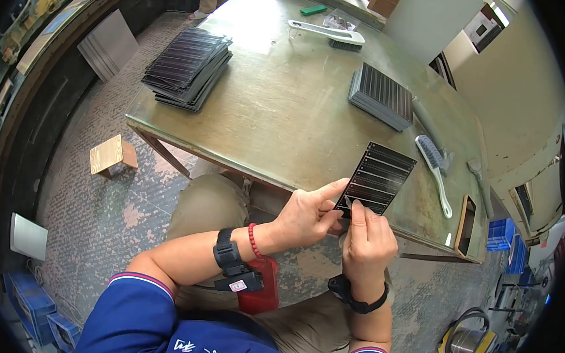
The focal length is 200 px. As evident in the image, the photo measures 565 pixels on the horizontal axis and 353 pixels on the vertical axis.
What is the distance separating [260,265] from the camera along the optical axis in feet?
2.672

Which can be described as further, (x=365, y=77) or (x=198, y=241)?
(x=365, y=77)

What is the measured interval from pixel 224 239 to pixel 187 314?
24.4cm

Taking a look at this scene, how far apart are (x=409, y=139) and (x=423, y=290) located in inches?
59.59

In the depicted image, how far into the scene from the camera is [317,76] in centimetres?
36.5

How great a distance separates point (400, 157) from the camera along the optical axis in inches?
9.64

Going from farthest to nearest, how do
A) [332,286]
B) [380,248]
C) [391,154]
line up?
[332,286] > [391,154] > [380,248]

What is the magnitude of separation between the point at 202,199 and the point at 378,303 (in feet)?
1.089

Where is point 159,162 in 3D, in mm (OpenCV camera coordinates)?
(-705, -76, 992)

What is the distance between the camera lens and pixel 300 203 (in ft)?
0.845

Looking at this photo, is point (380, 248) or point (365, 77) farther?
point (365, 77)

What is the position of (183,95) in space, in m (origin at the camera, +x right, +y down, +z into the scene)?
(-0.141, -0.116, 0.247)

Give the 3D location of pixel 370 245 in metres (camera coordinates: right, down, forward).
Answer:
(0.111, 0.086, 0.223)

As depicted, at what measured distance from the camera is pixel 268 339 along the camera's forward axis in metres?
0.317

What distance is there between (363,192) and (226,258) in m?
0.216

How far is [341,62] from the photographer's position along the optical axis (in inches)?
15.58

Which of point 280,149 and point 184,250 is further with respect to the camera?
point 280,149

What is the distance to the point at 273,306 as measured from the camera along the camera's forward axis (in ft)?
1.682

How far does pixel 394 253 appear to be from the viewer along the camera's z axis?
23.1 centimetres

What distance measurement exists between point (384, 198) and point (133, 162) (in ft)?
4.006

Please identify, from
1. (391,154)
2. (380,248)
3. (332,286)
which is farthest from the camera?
(332,286)

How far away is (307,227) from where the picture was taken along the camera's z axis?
0.825 feet

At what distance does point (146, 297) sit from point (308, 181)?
28.3 centimetres
